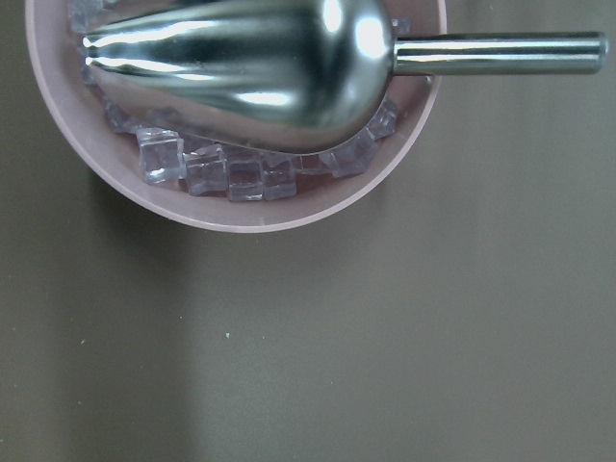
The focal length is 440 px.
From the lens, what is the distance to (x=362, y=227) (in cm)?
32.4

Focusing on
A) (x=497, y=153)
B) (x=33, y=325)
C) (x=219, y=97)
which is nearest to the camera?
(x=219, y=97)

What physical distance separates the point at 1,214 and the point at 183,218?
0.165 meters

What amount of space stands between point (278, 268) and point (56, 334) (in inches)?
6.25

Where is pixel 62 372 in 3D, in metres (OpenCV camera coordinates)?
(-0.171, 0.099, 0.307)

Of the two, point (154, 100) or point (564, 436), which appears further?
point (564, 436)

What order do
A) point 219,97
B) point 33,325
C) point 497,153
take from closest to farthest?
point 219,97 → point 33,325 → point 497,153

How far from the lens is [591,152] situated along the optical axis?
34.0 centimetres

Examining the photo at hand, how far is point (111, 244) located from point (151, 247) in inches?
1.06

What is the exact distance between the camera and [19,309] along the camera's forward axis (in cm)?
30.2

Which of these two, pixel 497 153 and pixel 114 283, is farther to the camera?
pixel 497 153

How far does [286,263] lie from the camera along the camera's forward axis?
12.59 inches

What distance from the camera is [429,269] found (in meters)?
0.332

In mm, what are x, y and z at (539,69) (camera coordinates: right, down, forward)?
(108, -75, 208)

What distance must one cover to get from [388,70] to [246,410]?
24.9cm

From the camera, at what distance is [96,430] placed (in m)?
0.312

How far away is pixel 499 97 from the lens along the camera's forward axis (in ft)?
1.080

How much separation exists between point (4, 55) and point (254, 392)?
0.285 m

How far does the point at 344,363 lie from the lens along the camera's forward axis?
329mm

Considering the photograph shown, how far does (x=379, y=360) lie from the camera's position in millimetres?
332

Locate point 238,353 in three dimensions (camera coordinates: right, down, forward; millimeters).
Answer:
(-51, 89, 320)

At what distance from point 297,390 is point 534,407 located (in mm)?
187

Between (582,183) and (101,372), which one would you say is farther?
(582,183)
